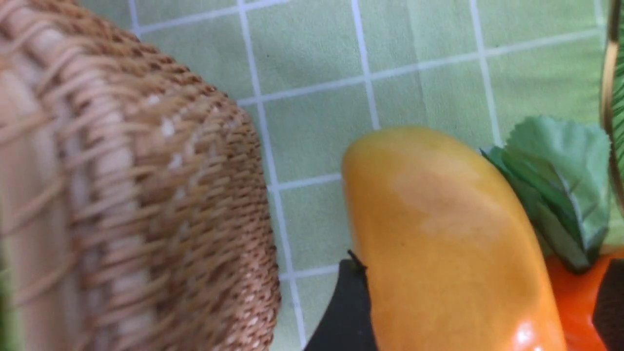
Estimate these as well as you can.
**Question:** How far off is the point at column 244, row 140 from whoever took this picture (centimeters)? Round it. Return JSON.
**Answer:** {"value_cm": 16}

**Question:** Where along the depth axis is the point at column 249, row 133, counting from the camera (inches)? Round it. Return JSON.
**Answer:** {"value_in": 7}

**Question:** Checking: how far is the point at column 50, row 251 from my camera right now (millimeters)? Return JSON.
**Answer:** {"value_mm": 69}

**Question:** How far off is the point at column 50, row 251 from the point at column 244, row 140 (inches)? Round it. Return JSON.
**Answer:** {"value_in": 4}

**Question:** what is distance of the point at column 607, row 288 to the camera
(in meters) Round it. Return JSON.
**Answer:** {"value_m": 0.11}

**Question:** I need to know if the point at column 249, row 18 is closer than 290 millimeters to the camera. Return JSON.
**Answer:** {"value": true}

